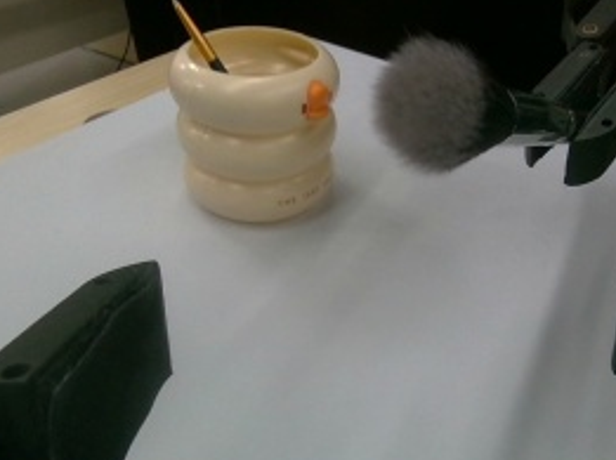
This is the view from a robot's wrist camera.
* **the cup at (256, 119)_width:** 9.4 cm
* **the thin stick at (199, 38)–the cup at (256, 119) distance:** 7.2 cm
